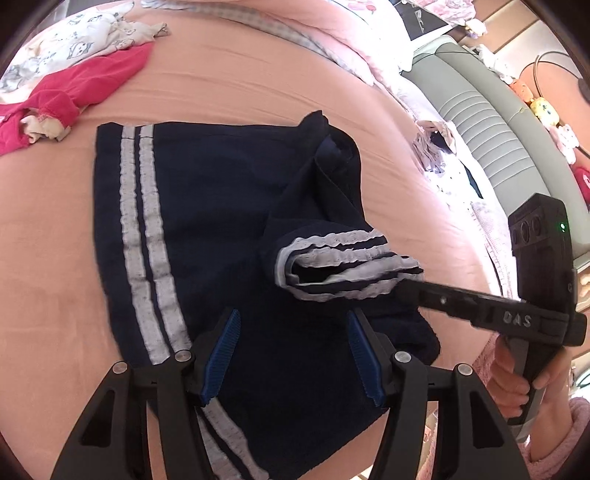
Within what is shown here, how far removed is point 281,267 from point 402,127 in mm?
533

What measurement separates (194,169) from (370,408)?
0.715 feet

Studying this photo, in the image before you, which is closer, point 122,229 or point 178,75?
point 122,229

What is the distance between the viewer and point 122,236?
10.6 centimetres

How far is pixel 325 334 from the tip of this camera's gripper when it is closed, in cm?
3.4

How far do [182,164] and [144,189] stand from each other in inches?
1.34

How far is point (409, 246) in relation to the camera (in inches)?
9.59

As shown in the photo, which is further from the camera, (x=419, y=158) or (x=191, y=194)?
(x=419, y=158)

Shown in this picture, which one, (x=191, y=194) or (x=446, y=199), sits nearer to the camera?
(x=191, y=194)

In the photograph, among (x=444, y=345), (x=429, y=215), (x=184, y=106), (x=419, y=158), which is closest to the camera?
(x=184, y=106)

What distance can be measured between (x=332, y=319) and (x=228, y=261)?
0.08m

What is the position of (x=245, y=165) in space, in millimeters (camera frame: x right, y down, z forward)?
(-37, -65, 166)

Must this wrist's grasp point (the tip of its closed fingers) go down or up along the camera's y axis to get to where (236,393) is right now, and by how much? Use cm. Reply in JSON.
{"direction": "down", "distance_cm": 4.6}

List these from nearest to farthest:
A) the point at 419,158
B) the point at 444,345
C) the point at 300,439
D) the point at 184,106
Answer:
the point at 300,439 < the point at 184,106 < the point at 444,345 < the point at 419,158

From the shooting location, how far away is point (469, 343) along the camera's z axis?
0.845 ft

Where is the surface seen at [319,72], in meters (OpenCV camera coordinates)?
(0.055, -0.361, 0.359)

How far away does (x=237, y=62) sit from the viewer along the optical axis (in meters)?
0.24

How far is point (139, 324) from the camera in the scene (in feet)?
0.31

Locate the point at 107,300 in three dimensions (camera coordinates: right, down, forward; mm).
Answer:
(-101, 28, 90)

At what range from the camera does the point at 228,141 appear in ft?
0.56

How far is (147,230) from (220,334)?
82 mm

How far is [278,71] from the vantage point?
10.96 inches

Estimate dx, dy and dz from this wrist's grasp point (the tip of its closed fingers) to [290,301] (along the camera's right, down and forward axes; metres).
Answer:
(-0.002, -0.002, 0.010)

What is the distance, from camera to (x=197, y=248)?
127mm

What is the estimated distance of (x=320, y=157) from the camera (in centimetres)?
19.8

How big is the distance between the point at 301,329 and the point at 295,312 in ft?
0.04

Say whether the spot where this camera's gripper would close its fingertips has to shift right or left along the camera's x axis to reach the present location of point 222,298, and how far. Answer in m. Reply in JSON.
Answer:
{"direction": "left", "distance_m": 0.040}
